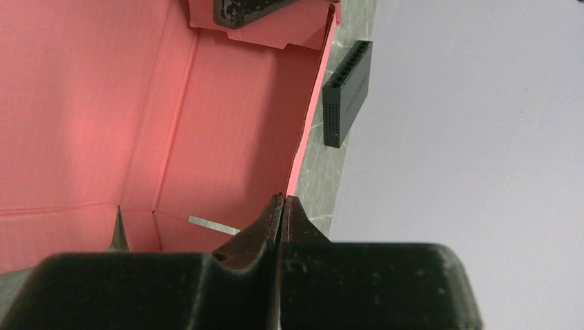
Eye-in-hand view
What's the as-the-crow-flies distance from pixel (24, 201) to pixel (18, 271)? I need it in meters.
0.028 meters
whats closer to the camera pixel (363, 86) or pixel (227, 133)
Pixel (227, 133)
Tell me how far into the scene pixel (24, 201) sits, measured from the camera. I need it in meters.
0.112 meters
So how far is pixel (227, 133) from pixel (350, 89)? I need it in meters.
0.294 meters
Give me the depth of pixel (239, 58). I need it in meters.
0.172 meters
